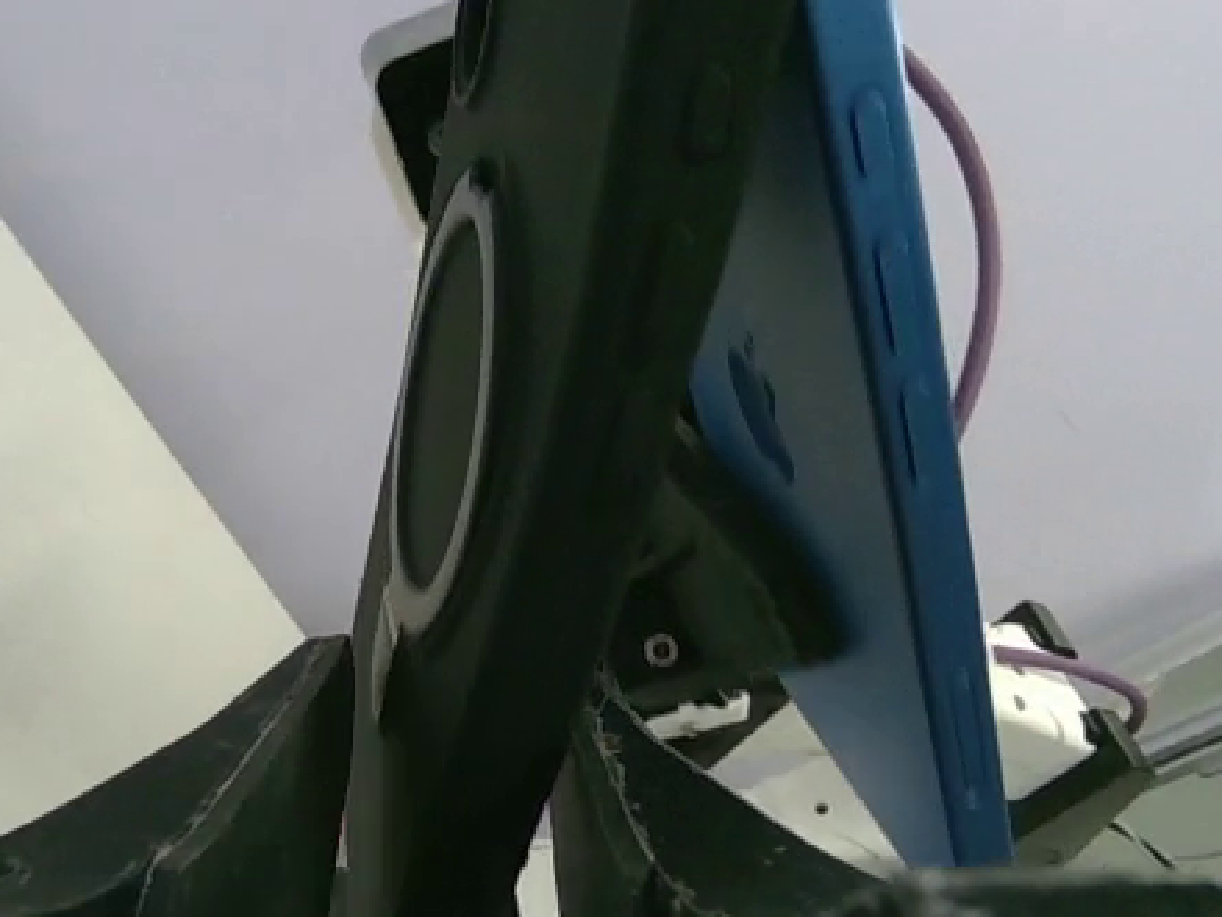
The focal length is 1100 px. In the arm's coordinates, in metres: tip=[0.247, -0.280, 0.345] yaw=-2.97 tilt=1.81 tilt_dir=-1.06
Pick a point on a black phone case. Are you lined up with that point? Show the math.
Black phone case: pixel (626, 6)
Going straight down, the gripper lands: left of the image
Gap right in the image ≈ -0.058 m, after correcting for the viewing angle (in raw pixels, the point is right of the landing spot)
Gap up in the image ≈ -0.035 m
Image right, in the arm's axes = (cos(yaw), sin(yaw)) = (cos(-2.97), sin(-2.97)) = (-0.985, -0.171)
Image up, in the arm's axes = (-sin(yaw), cos(yaw)) = (0.171, -0.985)
Move = gap right × image right + gap up × image up = -0.058 × (-0.985, -0.171) + (-0.035) × (0.171, -0.985) = (0.051, 0.044) m
Goal = tip + move = (0.247, -0.280) + (0.051, 0.044) = (0.298, -0.236) m
Distance to move = √(0.051² + 0.044²) = 0.067 m
Lined up (within 0.02 m)? 0.067 ≥ 0.02, so no
